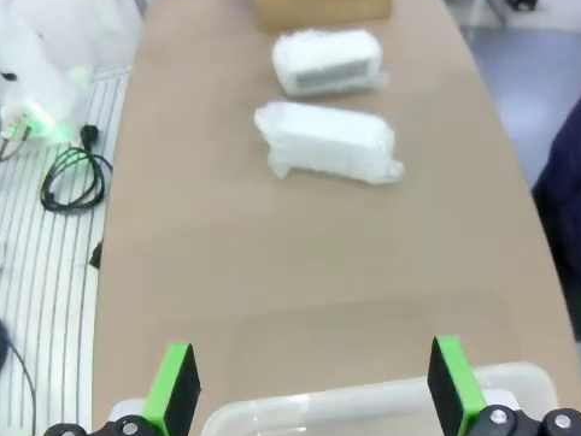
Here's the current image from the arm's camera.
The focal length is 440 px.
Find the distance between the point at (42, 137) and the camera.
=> 86.3 centimetres
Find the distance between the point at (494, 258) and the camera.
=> 50.9 centimetres
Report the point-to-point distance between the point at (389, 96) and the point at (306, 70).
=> 14.3 centimetres
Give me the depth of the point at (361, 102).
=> 64.9 centimetres
